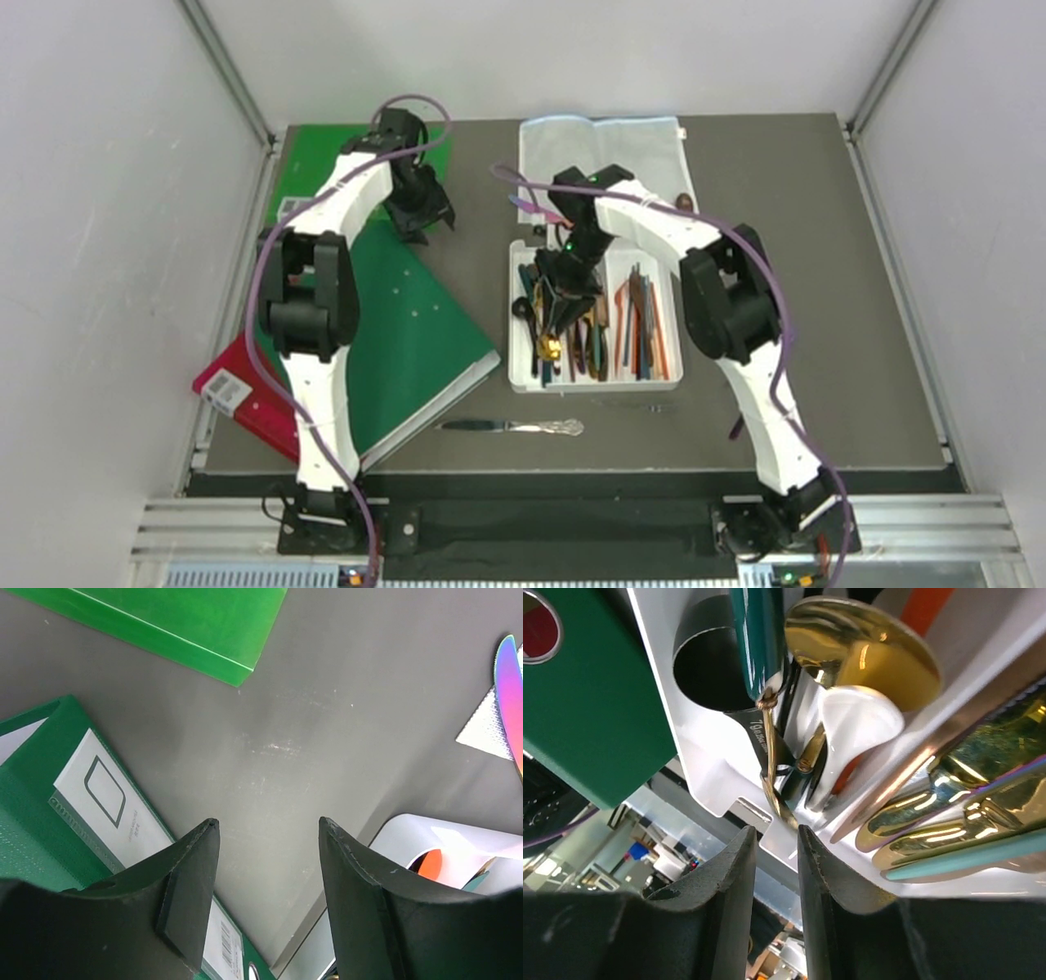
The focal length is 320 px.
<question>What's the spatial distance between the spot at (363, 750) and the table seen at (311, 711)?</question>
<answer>roughly 1.9 in</answer>
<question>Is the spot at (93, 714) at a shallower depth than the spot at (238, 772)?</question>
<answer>yes</answer>
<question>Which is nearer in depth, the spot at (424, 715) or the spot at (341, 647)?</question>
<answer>the spot at (341, 647)</answer>
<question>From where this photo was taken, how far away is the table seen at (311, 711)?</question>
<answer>roughly 7.0 in</answer>
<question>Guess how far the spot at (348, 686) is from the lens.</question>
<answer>roughly 6.9 in</answer>
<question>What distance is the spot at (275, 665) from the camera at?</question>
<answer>roughly 6.3 in</answer>
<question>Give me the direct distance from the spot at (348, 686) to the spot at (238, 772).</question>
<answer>roughly 3.1 in</answer>
